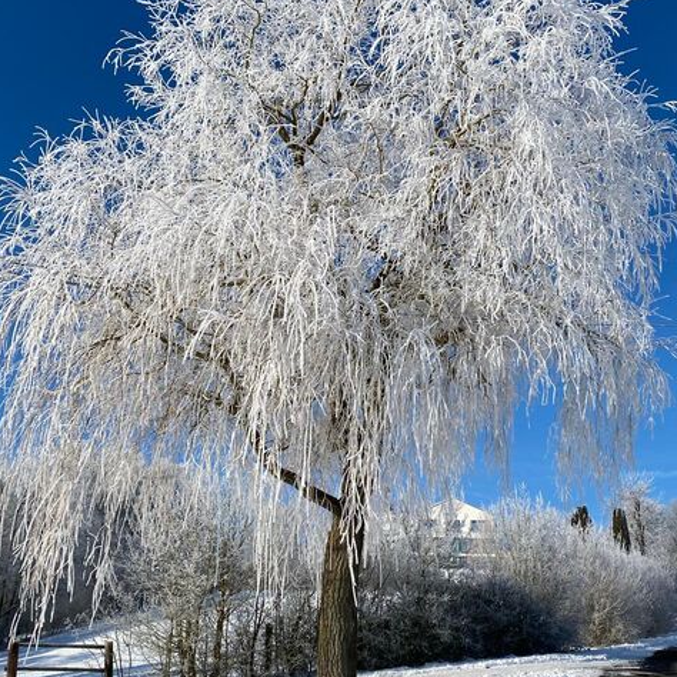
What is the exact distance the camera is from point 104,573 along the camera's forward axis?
291 inches

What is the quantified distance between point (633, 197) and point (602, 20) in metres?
1.68

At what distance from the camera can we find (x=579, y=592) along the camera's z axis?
22390mm

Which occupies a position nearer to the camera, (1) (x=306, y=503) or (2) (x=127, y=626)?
(1) (x=306, y=503)

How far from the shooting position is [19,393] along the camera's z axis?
6.56 m

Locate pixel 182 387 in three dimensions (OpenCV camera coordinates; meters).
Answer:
(-1.45, 0.45, 7.16)

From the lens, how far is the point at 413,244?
6.53 m

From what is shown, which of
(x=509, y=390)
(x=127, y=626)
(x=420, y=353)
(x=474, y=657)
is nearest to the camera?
(x=420, y=353)

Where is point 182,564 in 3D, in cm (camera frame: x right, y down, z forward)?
(-298, 430, 1486)

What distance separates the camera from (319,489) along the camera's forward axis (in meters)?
7.06

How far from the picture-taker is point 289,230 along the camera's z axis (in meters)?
6.26

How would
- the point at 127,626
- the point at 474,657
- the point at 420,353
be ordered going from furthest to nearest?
the point at 474,657 > the point at 127,626 > the point at 420,353

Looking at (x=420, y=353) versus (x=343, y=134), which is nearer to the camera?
(x=420, y=353)

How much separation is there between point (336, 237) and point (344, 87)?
1951 millimetres

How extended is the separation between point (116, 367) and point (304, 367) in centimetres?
199

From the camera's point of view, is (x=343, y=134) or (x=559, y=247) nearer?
(x=559, y=247)

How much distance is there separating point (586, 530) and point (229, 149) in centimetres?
2408

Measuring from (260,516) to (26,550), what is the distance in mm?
2621

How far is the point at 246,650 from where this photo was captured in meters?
15.5

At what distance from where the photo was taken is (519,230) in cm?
612

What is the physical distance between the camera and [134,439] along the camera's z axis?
7.22m

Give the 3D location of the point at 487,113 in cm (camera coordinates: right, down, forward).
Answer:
(128, -193, 657)

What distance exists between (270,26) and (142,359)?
3.59 m
